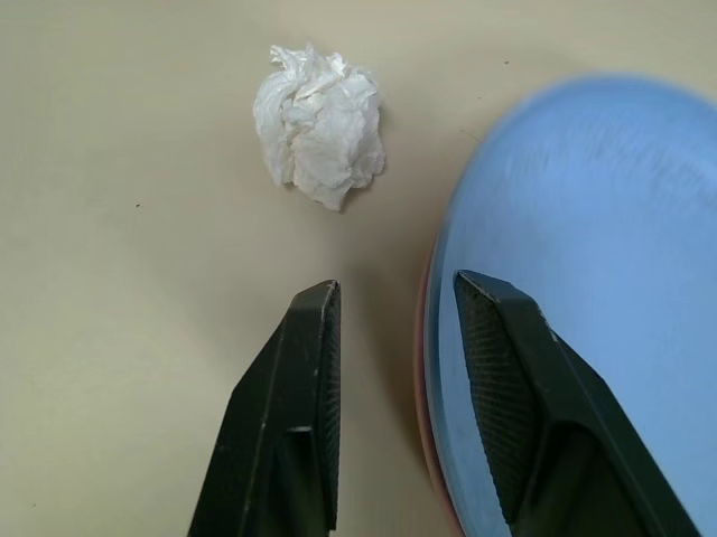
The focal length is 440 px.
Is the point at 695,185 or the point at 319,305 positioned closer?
the point at 319,305

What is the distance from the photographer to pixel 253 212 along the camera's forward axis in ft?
0.484

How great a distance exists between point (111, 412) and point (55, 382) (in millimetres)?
17

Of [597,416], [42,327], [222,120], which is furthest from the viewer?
[222,120]

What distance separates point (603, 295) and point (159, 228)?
14.7 cm

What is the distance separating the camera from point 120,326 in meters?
0.126

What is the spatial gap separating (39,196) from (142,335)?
0.171 feet

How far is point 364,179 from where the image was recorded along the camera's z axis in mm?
152

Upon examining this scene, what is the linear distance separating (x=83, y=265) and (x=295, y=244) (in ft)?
0.206

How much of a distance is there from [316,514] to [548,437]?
1.42 inches

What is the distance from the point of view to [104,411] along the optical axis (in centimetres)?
11.9

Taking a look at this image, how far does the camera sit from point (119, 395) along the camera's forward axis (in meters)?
0.121

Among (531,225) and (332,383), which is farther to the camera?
(531,225)

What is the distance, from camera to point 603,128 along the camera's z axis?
0.155m

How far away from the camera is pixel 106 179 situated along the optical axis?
138 mm

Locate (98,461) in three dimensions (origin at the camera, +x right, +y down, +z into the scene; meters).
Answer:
(-0.067, 0.052, 0.115)

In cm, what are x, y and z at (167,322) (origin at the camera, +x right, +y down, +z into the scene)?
(-5.5, 1.7, 13.0)

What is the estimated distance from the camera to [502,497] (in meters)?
0.074

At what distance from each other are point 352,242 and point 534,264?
0.059 meters

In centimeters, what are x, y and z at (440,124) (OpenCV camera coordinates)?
(3.4, -5.5, 17.4)

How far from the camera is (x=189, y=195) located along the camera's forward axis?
0.143 metres

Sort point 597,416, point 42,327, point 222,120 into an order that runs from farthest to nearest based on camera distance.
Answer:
point 222,120 > point 42,327 > point 597,416

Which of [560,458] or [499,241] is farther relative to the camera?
[499,241]
